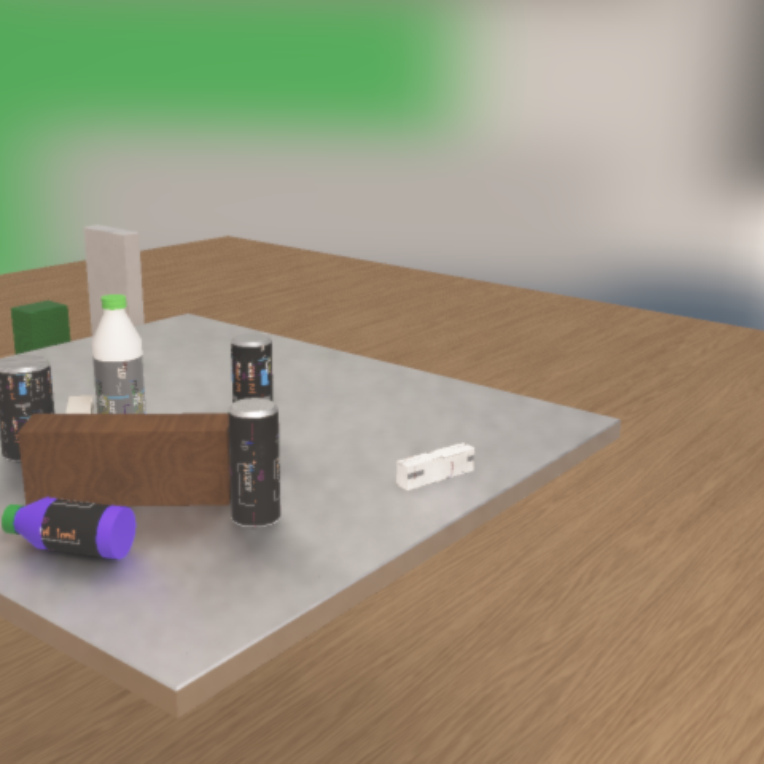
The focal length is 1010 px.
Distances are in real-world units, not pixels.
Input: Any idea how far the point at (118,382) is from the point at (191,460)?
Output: roughly 22.3 centimetres
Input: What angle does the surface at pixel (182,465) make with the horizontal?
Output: roughly 90°
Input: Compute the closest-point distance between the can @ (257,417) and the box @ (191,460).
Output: roughly 2.3 centimetres
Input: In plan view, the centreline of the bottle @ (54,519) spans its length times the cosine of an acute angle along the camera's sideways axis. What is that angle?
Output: roughly 14°
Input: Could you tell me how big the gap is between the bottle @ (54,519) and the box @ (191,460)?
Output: roughly 6.7 centimetres
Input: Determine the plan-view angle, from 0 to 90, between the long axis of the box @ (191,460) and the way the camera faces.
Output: roughly 87°
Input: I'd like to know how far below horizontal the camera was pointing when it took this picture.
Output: roughly 18°
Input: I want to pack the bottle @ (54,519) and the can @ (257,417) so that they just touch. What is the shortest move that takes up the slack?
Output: roughly 10.5 centimetres
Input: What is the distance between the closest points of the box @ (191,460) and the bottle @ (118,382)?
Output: roughly 13.1 centimetres
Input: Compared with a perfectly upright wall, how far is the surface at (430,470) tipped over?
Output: roughly 1°
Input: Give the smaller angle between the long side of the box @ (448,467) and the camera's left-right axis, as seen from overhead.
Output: roughly 36°
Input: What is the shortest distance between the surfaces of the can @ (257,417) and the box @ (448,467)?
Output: roughly 15.7 centimetres
